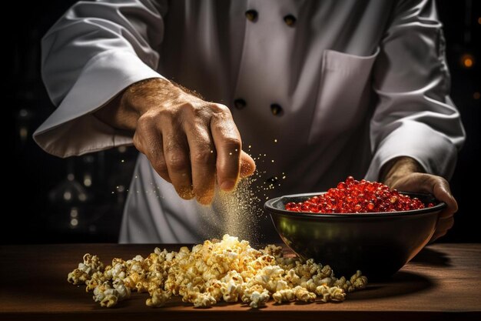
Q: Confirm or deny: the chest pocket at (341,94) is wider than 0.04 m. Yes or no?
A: yes
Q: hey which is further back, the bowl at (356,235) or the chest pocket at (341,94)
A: The farther one is the chest pocket.
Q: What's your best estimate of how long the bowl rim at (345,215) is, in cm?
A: 22.1 cm end to end.
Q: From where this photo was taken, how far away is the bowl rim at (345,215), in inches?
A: Its depth is about 41.2 in.
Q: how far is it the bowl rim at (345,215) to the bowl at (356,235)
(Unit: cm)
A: Around 3.0 cm.
